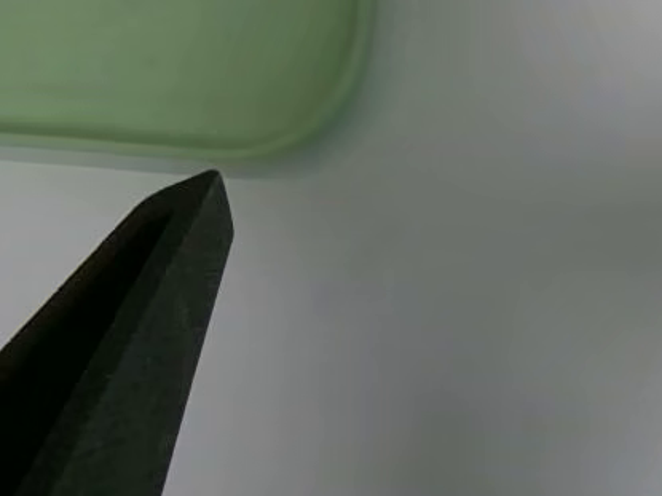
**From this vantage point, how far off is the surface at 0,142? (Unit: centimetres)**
30

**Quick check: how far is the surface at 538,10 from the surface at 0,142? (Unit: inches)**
6

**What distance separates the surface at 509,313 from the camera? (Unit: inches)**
10

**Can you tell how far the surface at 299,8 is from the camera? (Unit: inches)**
11

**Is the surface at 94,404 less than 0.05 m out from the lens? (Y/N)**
N

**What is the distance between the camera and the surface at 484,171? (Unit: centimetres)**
26

